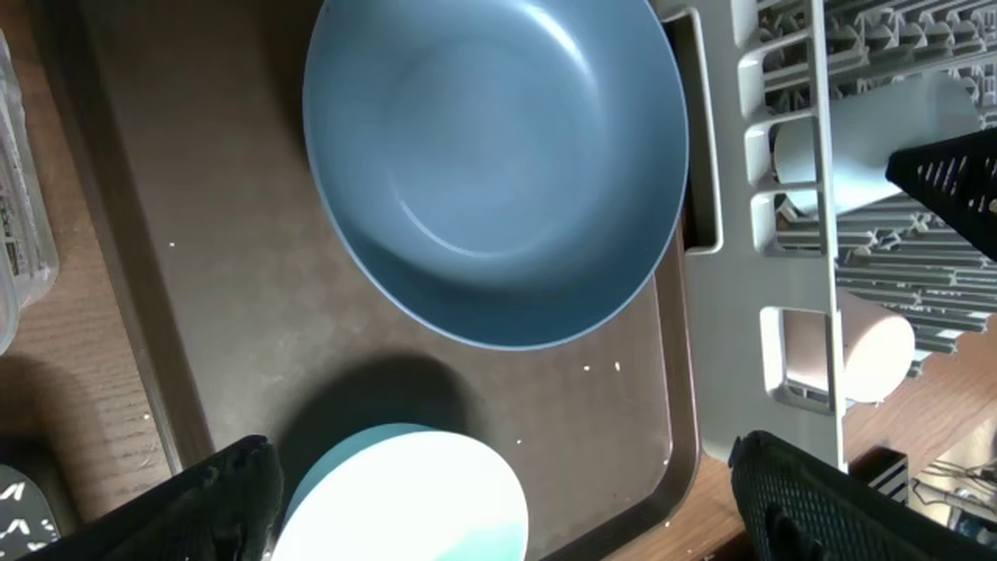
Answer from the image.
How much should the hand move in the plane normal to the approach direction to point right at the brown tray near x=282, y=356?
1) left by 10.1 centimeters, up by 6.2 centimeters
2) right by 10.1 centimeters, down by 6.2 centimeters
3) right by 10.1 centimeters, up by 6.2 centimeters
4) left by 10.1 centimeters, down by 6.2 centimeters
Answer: 4
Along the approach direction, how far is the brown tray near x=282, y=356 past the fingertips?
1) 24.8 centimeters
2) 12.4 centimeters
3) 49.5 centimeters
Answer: 2
